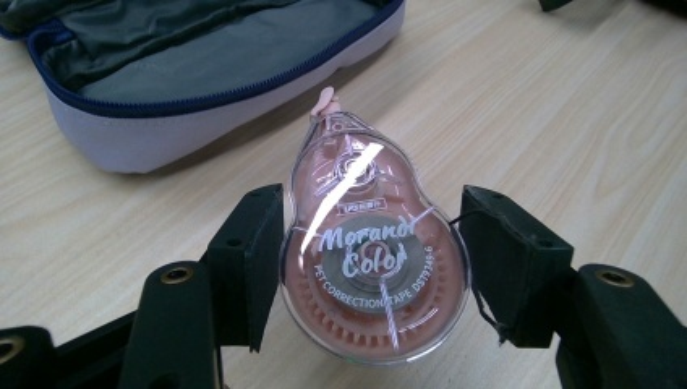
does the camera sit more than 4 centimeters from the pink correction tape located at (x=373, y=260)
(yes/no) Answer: yes
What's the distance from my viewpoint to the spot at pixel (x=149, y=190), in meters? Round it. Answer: 0.17 meters
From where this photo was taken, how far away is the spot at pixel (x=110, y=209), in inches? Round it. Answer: 7 inches
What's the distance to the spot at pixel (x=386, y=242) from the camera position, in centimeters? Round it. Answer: 8 centimeters
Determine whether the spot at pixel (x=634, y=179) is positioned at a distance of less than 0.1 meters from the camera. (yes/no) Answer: no
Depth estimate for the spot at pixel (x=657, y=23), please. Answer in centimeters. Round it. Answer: 28 centimeters
